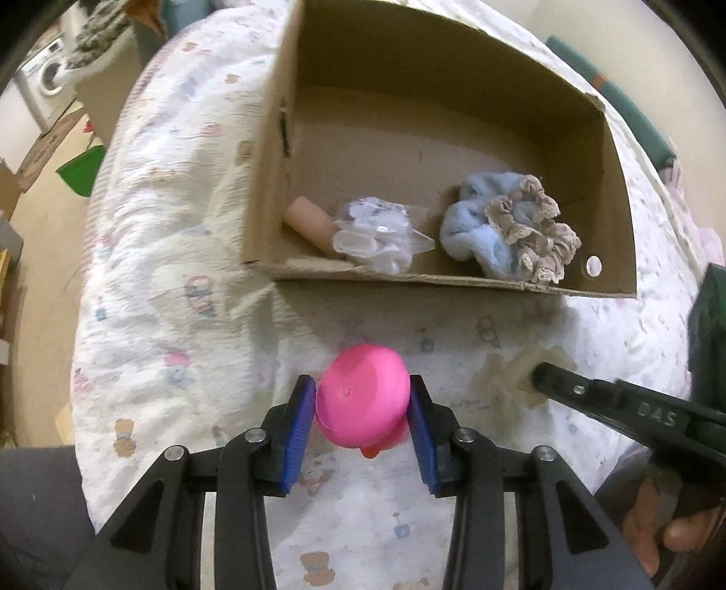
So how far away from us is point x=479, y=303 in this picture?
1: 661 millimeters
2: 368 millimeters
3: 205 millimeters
3: 205 millimeters
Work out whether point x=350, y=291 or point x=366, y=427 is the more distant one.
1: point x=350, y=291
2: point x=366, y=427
1: point x=350, y=291
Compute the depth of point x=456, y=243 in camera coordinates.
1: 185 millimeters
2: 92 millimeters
1: 185 millimeters
